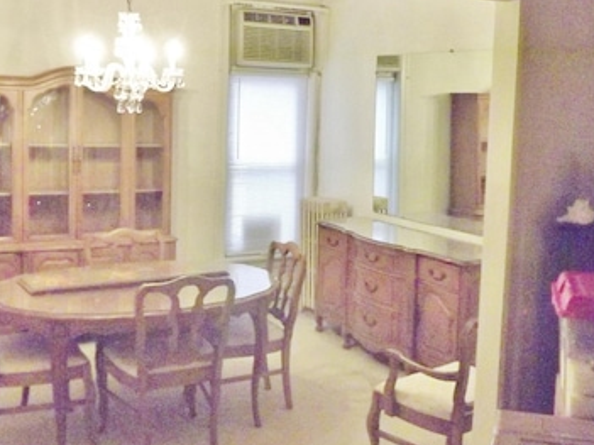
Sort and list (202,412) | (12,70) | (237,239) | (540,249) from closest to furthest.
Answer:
(540,249) → (202,412) → (12,70) → (237,239)

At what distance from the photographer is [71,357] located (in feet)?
12.2

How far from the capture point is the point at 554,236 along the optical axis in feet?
8.30

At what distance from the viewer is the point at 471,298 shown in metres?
4.02

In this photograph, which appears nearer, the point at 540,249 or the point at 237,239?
the point at 540,249

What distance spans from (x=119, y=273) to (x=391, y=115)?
2197 millimetres

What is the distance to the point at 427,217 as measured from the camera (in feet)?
16.7

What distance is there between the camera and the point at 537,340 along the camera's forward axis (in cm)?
261

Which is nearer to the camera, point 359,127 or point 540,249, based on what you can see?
point 540,249

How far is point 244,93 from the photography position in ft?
19.4

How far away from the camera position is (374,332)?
4.81 metres

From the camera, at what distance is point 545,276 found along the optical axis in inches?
102

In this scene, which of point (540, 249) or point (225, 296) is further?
point (225, 296)

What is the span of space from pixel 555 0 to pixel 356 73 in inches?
130

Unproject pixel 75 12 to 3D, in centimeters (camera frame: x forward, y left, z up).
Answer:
(524, 150, 143)

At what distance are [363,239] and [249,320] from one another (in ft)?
2.99

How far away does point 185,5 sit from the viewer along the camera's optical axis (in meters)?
5.56

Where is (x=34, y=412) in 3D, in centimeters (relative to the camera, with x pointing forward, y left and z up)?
(396, 132, -95)

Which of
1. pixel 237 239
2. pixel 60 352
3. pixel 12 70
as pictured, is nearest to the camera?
pixel 60 352

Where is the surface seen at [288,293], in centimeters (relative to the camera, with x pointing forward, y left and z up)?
(445, 5, -41)

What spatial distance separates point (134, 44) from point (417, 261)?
1.98 meters

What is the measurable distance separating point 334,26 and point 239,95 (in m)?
0.94

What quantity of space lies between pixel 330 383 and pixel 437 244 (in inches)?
40.9
